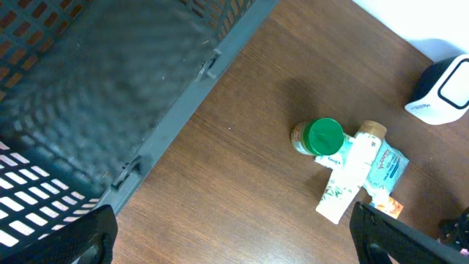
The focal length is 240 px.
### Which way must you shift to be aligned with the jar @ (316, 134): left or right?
right

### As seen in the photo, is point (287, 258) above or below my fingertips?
below

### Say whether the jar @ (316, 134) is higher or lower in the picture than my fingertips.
higher

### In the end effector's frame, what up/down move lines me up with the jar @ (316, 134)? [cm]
11 down

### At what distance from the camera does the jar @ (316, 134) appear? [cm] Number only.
41

